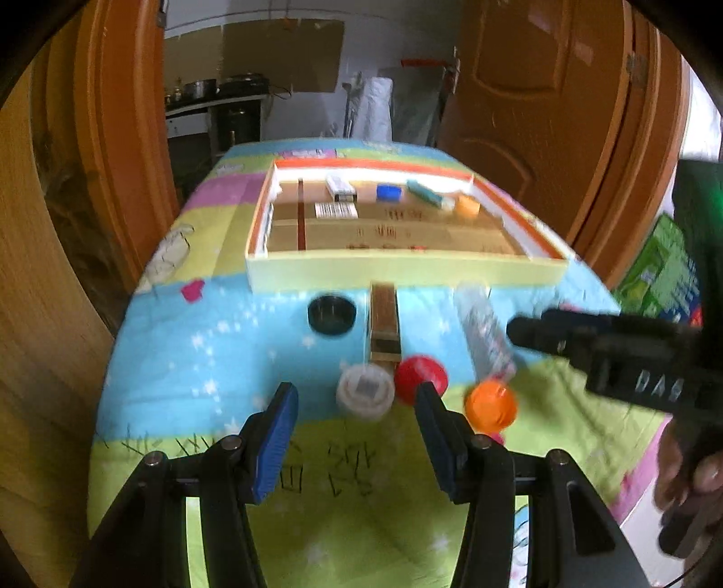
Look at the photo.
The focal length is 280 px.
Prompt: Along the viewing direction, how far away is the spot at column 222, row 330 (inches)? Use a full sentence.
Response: The estimated depth of the spot at column 222, row 330 from the camera is 6.3 in.

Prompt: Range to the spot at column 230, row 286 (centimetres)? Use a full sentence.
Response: Seen from the camera, the spot at column 230, row 286 lies at a depth of 18.8 cm.

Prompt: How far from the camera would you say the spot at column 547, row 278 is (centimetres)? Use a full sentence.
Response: In camera coordinates, the spot at column 547, row 278 has a depth of 22.9 cm.

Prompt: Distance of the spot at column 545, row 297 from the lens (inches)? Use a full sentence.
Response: The spot at column 545, row 297 appears at a camera distance of 9.0 in.

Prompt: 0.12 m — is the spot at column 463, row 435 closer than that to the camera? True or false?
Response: True

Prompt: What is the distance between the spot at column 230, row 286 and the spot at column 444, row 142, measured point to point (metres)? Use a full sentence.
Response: The real-world distance between the spot at column 230, row 286 and the spot at column 444, row 142 is approximately 1.249 m.

